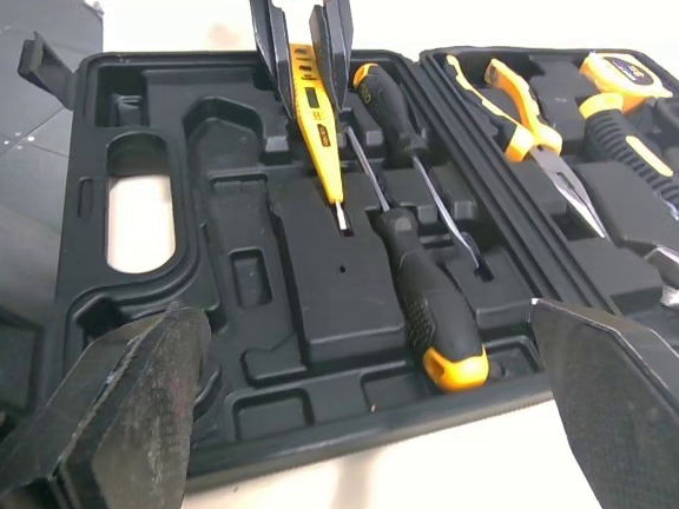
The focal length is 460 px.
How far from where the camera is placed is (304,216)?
0.668ft

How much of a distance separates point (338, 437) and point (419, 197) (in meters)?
0.12

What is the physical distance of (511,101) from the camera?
0.961 ft

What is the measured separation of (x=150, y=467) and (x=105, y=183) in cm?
15.6

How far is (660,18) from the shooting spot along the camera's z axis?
18.44 inches

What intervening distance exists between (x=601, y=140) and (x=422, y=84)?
0.11m

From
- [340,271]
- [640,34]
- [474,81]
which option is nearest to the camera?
[340,271]

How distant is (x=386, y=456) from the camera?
15.6 cm

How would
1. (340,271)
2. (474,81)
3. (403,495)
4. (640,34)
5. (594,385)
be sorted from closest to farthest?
(594,385) < (403,495) < (340,271) < (474,81) < (640,34)

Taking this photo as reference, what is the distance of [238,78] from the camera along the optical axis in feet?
0.85

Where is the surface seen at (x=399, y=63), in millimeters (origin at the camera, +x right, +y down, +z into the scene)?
(37, -121, 293)

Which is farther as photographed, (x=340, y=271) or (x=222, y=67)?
(x=222, y=67)

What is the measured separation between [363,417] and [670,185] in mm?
218

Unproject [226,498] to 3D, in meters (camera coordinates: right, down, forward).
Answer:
(-0.035, 0.077, 0.142)

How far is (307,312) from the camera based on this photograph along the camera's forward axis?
171 millimetres

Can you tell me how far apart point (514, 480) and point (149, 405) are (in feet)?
0.44

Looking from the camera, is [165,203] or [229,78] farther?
[229,78]

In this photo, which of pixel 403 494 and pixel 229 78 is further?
pixel 229 78

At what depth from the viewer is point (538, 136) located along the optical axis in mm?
264

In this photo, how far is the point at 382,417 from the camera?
14.5cm

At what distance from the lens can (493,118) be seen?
0.874 ft

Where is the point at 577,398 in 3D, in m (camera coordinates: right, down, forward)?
(0.043, 0.026, 0.081)

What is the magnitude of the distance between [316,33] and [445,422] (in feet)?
0.66
